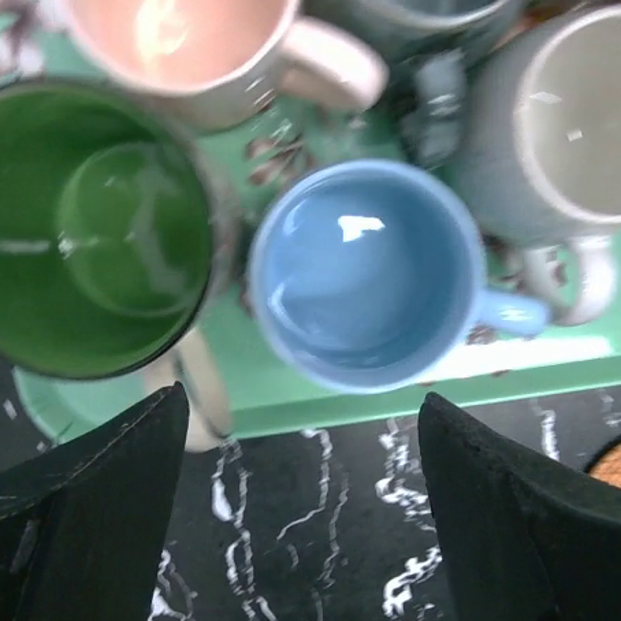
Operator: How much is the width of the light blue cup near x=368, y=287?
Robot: 9.1 cm.
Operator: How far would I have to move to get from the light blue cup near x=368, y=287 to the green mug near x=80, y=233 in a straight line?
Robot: 15.2 cm.
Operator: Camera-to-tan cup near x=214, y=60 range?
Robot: 26.4 cm.
